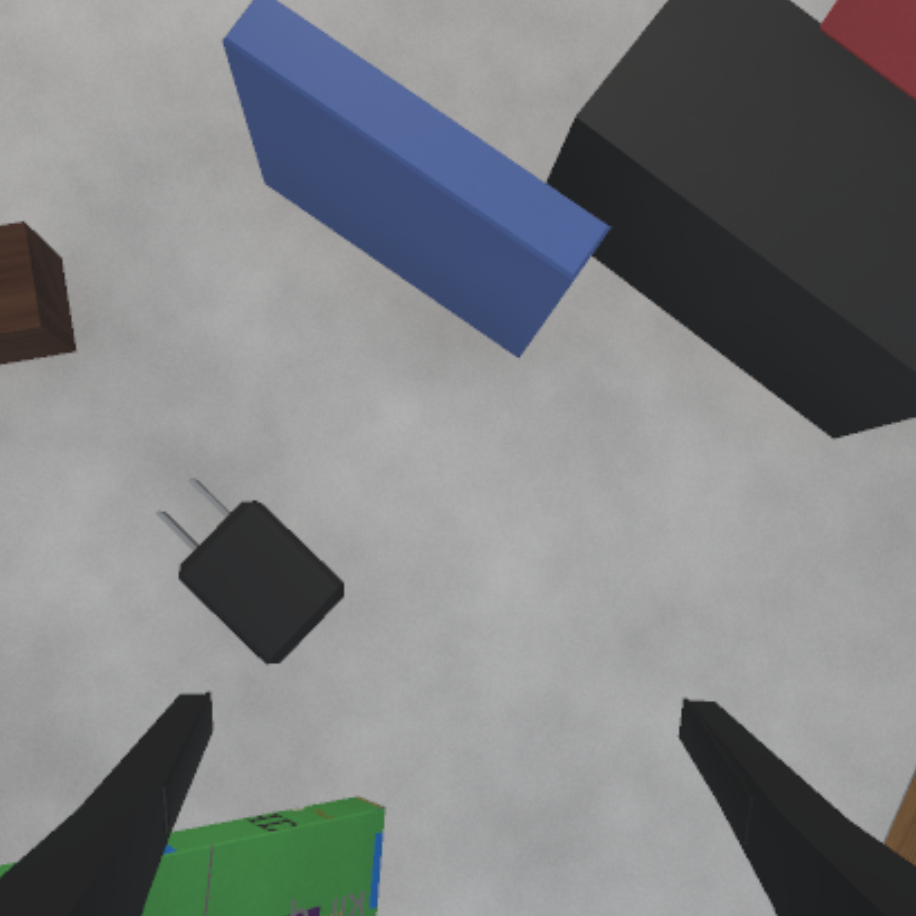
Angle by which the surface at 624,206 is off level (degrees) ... 90
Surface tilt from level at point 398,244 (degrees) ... 90
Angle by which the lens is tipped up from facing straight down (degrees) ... 9
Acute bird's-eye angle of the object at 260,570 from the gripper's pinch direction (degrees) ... 43
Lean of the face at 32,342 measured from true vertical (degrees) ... 0
